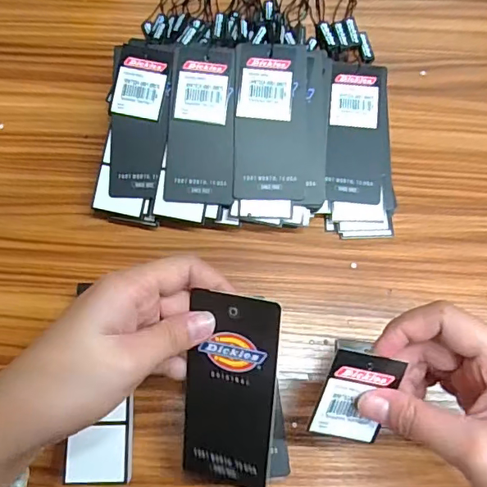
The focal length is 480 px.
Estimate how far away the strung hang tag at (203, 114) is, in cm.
33.6
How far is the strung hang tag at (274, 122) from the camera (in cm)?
33.5
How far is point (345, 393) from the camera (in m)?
0.243
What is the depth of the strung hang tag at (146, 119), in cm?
34.1
